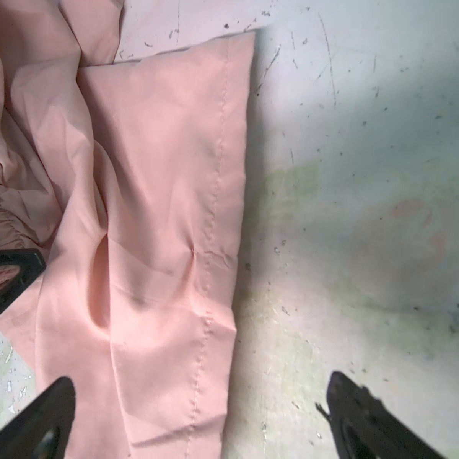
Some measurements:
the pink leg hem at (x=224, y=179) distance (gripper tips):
4 inches.
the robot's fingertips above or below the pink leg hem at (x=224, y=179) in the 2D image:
Below.
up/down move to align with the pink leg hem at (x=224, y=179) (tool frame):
Up 2 inches.
